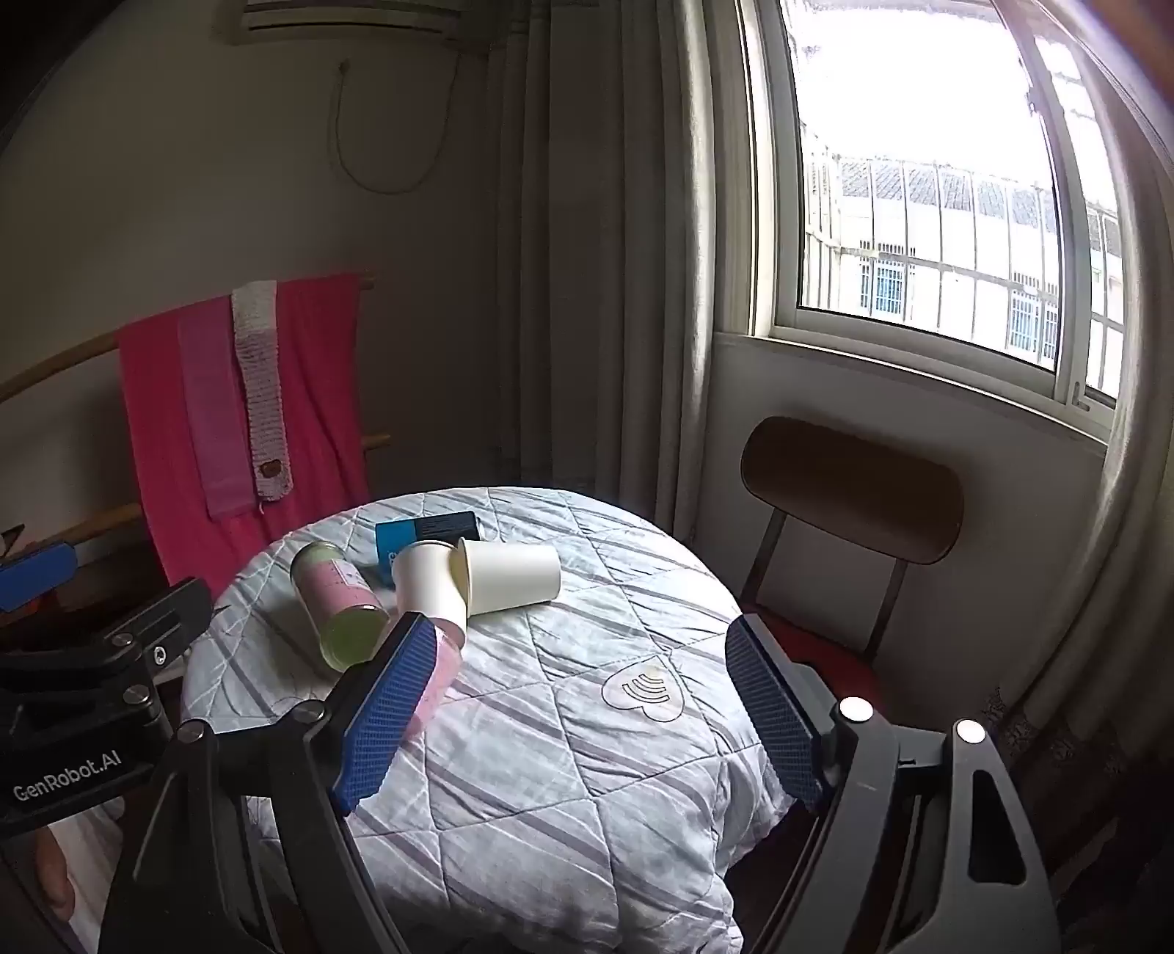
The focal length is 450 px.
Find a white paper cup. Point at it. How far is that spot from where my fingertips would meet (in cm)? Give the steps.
Where the fingertips would meet: pixel (582, 628), depth ~ 12.9 cm
White paper cup: pixel (495, 577), depth ~ 38.5 cm
Forward = object depth - fingertip depth = 38.5 - 12.9 = 25.6 cm
Right of the fingertips ~ -7.4 cm
Down from the fingertips ~ 2.8 cm
Straight-line distance = sqrt(forward**2 + right**2 + down**2) = sqrt(25.6**2 + (-7.4)**2 + 2.8**2) = 26.8 cm
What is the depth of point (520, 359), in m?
1.277
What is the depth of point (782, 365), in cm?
82.2
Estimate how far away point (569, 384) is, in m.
1.211
